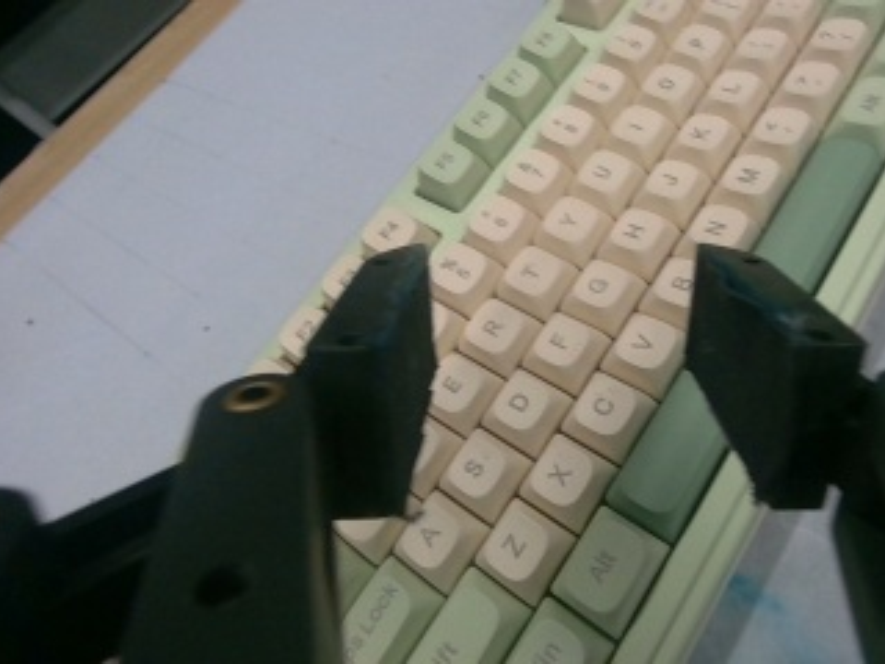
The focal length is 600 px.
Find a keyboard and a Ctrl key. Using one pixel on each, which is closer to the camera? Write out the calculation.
Keyboard: at (676, 125), depth ~ 18.2 cm
Ctrl key: at (601, 585), depth ~ 12.6 cm
Depths: 12.6 < 18.2
Closer to the camera: Ctrl key
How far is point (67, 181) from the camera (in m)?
0.320
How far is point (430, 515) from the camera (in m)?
0.142
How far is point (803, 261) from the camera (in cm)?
14.8
